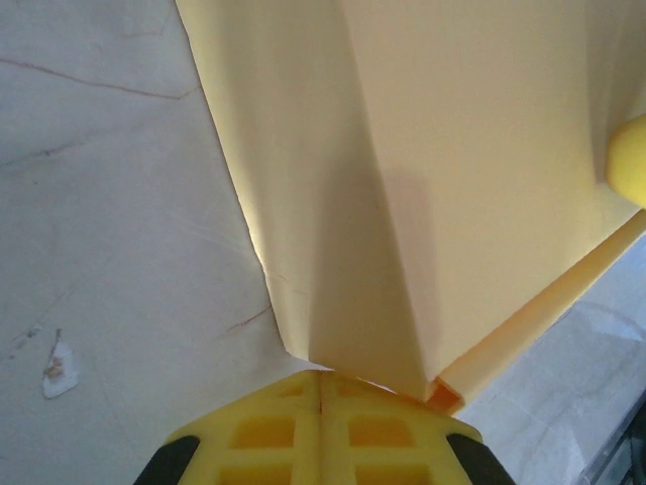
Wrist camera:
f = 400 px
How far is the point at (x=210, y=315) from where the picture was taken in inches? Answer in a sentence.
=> The distance from the camera to the point at (x=210, y=315) is 3.3 inches.
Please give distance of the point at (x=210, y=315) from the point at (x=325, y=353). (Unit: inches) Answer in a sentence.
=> The point at (x=210, y=315) and the point at (x=325, y=353) are 1.0 inches apart.
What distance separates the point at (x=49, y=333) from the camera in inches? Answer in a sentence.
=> From the lens, the point at (x=49, y=333) is about 2.7 inches away.
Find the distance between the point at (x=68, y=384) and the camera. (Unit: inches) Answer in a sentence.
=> Along the camera's viewing axis, the point at (x=68, y=384) is 2.8 inches out.
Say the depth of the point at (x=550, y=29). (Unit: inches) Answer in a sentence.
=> In camera coordinates, the point at (x=550, y=29) has a depth of 3.0 inches.
